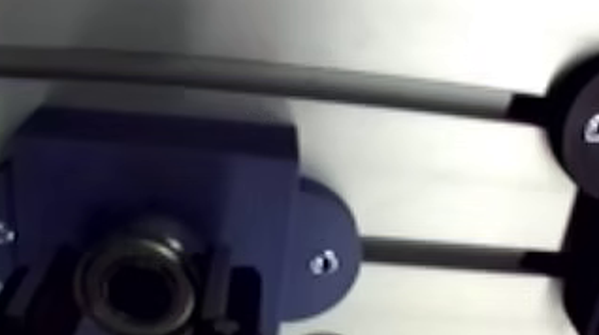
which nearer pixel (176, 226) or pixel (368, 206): pixel (176, 226)
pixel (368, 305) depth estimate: 22.6 centimetres
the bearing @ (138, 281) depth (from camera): 17.4 centimetres
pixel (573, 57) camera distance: 19.6 centimetres
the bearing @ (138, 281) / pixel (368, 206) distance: 7.3 centimetres
